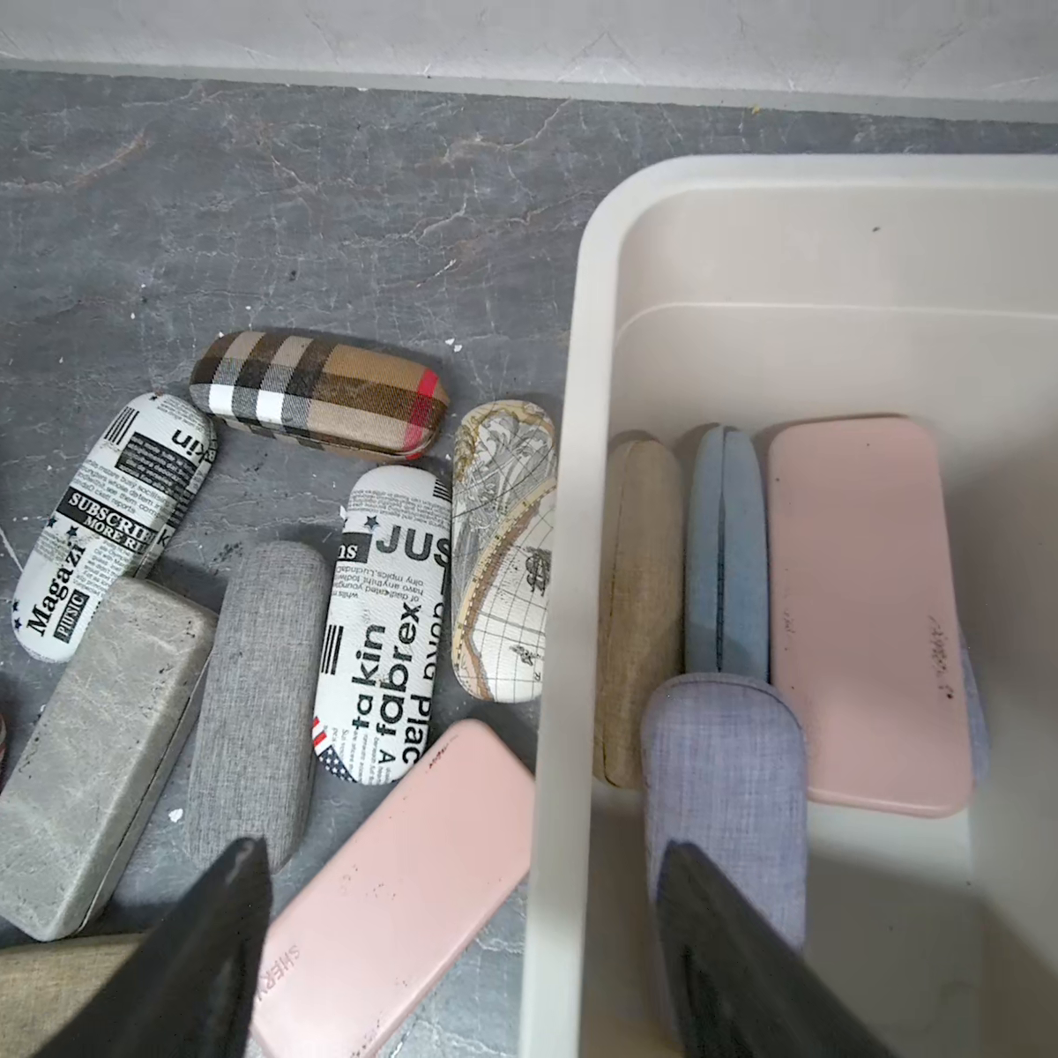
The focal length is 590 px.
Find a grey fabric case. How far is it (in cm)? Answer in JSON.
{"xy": [87, 780], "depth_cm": 29.6}
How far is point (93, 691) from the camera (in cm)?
31.0
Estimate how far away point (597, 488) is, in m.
0.17
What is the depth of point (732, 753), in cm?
22.0
